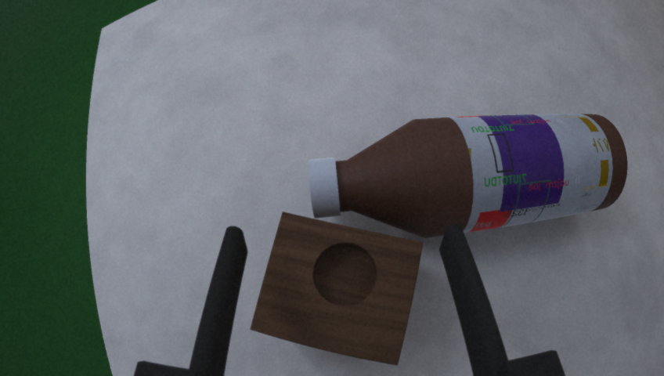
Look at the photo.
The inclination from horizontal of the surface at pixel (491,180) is 27 degrees.
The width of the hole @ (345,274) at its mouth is 1.0in.
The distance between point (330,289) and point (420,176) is 2.4in.
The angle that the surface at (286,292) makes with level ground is 0 degrees.
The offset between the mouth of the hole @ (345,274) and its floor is 0.4in.
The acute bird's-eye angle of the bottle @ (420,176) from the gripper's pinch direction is 5 degrees.
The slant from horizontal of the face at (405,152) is 28 degrees.
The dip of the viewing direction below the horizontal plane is 69 degrees.
